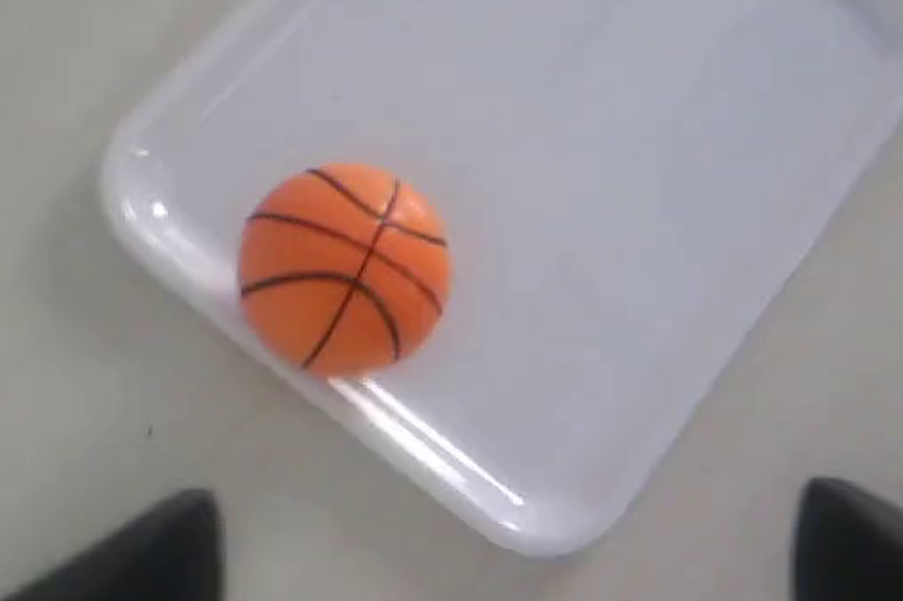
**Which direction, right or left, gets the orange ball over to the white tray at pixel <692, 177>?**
right

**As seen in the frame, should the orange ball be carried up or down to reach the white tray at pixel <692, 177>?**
up

